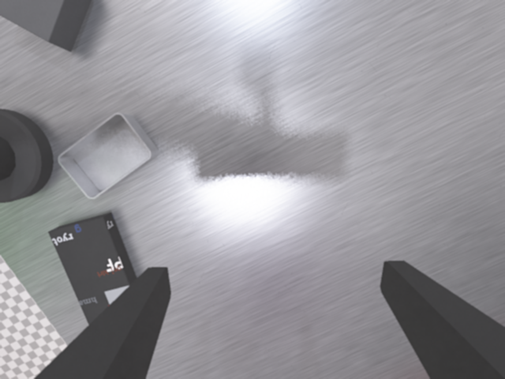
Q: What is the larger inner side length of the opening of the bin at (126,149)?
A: 74 millimetres.
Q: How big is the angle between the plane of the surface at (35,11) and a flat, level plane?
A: 0°.
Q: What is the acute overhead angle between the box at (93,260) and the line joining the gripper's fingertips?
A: 76°.
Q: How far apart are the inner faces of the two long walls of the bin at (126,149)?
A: 47 millimetres.
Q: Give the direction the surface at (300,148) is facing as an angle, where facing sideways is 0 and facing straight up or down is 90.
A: 90°.
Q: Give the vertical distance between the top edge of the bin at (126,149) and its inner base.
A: 21 millimetres.
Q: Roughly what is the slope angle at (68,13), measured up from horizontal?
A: 90°.
